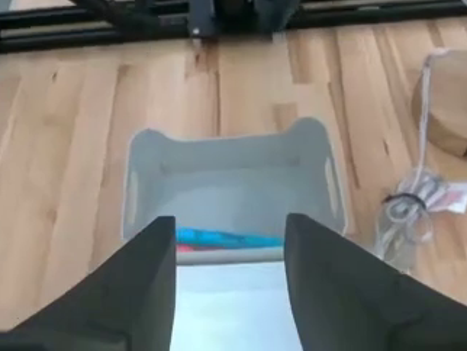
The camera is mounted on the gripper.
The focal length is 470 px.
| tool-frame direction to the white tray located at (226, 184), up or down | Down. |
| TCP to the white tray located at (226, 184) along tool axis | 37 centimetres. |
